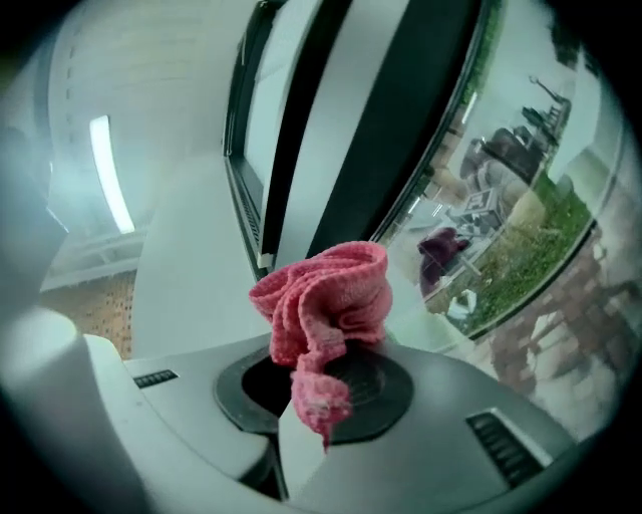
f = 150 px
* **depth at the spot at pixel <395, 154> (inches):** 4.1
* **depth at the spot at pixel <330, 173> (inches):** 4.1
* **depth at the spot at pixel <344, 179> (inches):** 4.1
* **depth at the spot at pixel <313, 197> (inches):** 5.0
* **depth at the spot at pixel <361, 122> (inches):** 2.9
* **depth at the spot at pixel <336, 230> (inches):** 5.7
